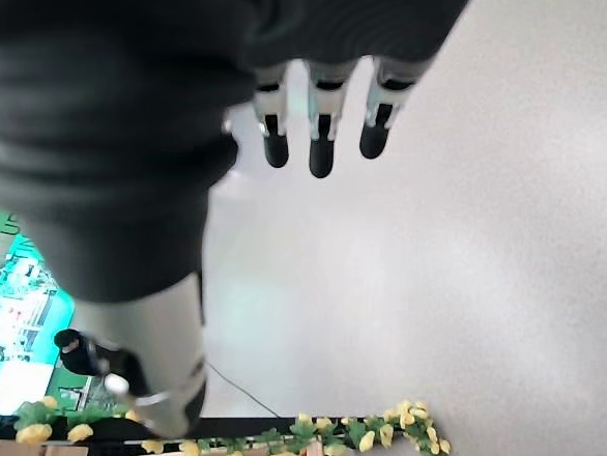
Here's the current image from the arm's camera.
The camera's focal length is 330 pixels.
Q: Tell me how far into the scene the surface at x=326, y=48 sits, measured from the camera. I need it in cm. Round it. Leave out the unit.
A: 8
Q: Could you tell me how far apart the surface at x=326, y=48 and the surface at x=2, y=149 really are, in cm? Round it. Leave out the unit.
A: 7
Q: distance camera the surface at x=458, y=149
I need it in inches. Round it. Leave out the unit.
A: 40
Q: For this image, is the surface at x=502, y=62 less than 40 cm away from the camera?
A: No.
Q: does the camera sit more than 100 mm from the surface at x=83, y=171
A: No.
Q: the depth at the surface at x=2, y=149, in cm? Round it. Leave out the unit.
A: 6
